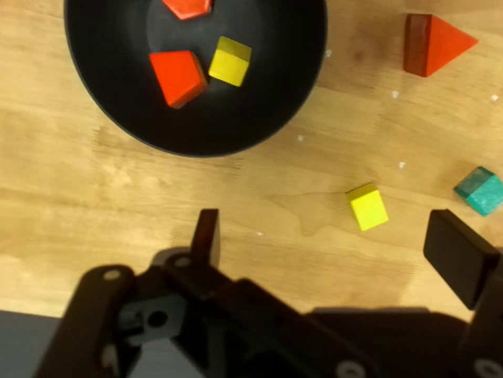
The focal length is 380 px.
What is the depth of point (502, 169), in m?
0.383
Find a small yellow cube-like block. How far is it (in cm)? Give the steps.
Pixel: (230, 60)
Opposite edges: (223, 81), (237, 42)
Size in the image = √((237 - 223)² + (81 - 42)²) = 41 px
Real size ≈ 3.3 cm
Distance from the camera = focal length · real size / size in the image = 380 · 3.3 / 41 = 30.6 cm
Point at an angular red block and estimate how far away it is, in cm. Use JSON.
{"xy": [176, 79], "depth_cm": 28.7}
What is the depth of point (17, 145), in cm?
34.4
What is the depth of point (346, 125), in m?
0.355
